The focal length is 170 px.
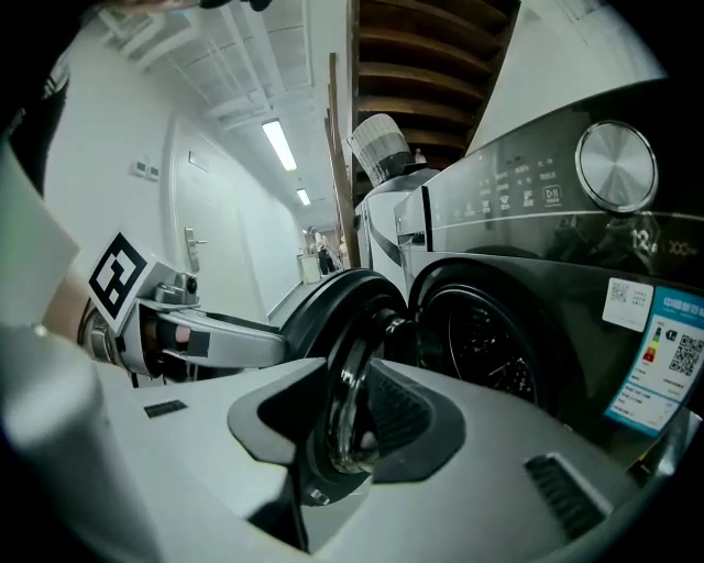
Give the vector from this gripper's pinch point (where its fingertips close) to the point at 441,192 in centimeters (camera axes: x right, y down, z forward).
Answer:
(15.5, -19.6, 13.2)

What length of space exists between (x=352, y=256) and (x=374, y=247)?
0.899 metres

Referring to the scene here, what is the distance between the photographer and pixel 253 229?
2.067m

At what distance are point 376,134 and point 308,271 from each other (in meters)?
3.853

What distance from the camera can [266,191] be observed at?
2.653 meters

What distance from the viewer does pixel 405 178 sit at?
2.382 feet

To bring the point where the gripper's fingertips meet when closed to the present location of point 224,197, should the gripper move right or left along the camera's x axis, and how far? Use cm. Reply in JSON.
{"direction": "left", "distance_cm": 134.6}

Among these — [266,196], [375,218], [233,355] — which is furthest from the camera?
[266,196]

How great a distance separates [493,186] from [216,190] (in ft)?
6.635

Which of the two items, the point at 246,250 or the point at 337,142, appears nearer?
the point at 337,142

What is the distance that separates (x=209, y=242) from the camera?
1162 millimetres

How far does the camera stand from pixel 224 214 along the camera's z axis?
141.6 cm

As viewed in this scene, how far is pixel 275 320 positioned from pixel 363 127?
2323mm

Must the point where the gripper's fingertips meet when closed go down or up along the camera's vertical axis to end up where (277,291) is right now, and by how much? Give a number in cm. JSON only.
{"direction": "down", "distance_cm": 16.8}

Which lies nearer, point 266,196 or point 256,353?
point 256,353

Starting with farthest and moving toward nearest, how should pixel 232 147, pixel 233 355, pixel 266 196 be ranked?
pixel 266 196, pixel 232 147, pixel 233 355

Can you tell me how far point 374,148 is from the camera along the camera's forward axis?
87.7 centimetres

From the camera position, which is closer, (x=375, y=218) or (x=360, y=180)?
(x=375, y=218)

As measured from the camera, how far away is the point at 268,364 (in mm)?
117

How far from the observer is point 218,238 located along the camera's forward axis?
50.84 inches

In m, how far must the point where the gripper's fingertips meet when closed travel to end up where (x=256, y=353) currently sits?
0.066

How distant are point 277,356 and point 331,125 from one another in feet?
7.005

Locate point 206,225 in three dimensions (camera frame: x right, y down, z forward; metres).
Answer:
(-1.258, -0.457, 1.126)

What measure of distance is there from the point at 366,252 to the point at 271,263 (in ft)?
6.770

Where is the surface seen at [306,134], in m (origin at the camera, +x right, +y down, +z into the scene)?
(-0.690, -2.181, 1.996)

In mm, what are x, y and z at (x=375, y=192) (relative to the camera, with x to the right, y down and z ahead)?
(128, -466, 837)

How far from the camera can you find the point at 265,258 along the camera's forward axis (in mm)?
2358
